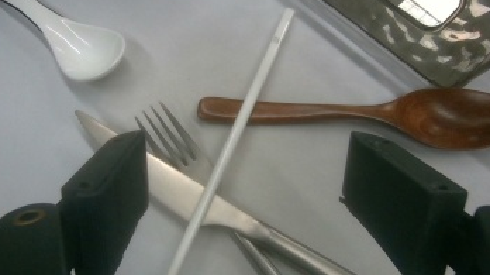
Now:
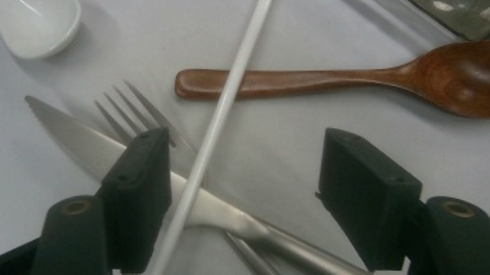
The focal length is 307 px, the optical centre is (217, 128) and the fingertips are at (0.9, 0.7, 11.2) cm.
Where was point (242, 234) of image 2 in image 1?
[249, 235]
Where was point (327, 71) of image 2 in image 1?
[323, 104]
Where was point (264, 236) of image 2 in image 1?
[266, 237]
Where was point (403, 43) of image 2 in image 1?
[386, 85]
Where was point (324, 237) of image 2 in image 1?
[318, 242]
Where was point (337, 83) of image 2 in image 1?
[331, 115]
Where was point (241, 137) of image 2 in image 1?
[251, 155]
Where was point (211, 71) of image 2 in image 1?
[228, 99]
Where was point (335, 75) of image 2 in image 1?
[330, 108]
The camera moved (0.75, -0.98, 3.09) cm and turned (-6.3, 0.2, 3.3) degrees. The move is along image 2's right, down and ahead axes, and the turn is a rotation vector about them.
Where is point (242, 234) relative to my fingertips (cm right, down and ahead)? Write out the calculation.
Same point in image 1: (249, 235)
Lens distortion: small
Without the rotation = (249, 235) rotated by (6.3, -0.2, -3.3) degrees = (252, 196)
Disparity in y = 196 - 234 = -38 px
Pixels from centre = 196 - 128 = 68 px
Depth = (focal length * move down - pixels from centre * move ahead) / disparity = (307 * (-0.98) - 68 * 3.09) / (-38) = (-300.86 - 210.12) / (-38) = -510.98 / (-38) = 13.4 cm
Right of the camera = (x - centre x) * depth / focal length = (242 - 217) * 13.4 / 307 = 1.1 cm
Down from the camera = (y - centre y) * depth / focal length = (234 - 128) * 13.4 / 307 = 4.6 cm
Offset = (right, down, depth) - fingertips = (1.1, 4.6, 13.4) - (0.9, 0.7, 11.2) = (0.2, 3.9, 2.2) cm
Between the fingers? no
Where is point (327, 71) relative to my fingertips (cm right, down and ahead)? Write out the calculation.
Same point in image 1: (323, 104)
Lens distortion: small
Without the rotation = (323, 104) rotated by (6.3, -0.2, -3.3) degrees = (321, 63)
Disparity in y = 63 - 71 = -8 px, too small to triangulate
Estimated depth ~ 15.3 cm
Right of the camera = (x - centre x) * depth / focal length = (327 - 217) * 15.3 / 307 = 5.5 cm
Down from the camera = (y - centre y) * depth / focal length = (71 - 128) * 15.3 / 307 = -2.8 cm
Offset = (right, down, depth) - fingertips = (5.5, -2.8, 15.3) - (0.9, 0.7, 11.2) = (4.6, -3.5, 4.1) cm
Between the fingers? no
